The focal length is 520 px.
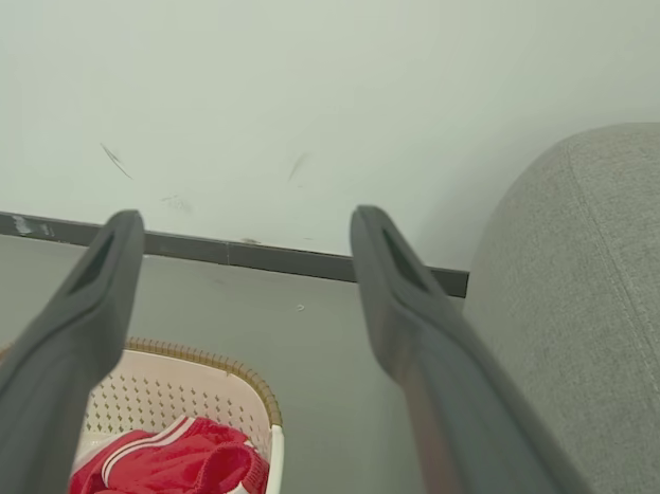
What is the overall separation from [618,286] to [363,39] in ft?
1.05

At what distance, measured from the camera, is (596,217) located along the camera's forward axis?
0.36 meters

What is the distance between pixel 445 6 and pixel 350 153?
0.18 meters

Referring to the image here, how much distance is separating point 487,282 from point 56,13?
52.2cm

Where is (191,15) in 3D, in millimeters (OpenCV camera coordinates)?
(-140, -242, 518)

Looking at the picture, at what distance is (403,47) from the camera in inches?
20.53

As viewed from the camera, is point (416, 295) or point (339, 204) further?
point (339, 204)

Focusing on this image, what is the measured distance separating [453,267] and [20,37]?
1.981ft

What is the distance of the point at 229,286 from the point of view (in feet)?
2.41

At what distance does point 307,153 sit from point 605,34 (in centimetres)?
29.8

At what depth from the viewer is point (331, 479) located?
552 millimetres

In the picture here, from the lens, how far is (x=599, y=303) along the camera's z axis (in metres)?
0.33

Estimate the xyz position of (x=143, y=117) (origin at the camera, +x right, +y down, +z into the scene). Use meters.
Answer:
(-0.224, -0.159, 0.612)

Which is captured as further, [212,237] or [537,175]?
[212,237]

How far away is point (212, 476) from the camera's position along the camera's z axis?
40.2 cm

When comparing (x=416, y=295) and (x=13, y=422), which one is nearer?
(x=13, y=422)

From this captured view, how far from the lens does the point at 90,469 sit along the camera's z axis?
0.47 metres

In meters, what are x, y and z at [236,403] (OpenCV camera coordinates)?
(-0.084, 0.142, 0.487)

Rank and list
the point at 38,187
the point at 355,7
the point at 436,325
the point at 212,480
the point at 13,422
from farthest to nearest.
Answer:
the point at 38,187, the point at 355,7, the point at 212,480, the point at 436,325, the point at 13,422

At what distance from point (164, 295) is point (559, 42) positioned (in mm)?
539

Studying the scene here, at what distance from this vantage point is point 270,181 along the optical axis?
65.4 centimetres

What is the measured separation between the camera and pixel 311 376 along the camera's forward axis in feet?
2.10

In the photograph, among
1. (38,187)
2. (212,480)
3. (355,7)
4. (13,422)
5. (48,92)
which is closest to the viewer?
(13,422)
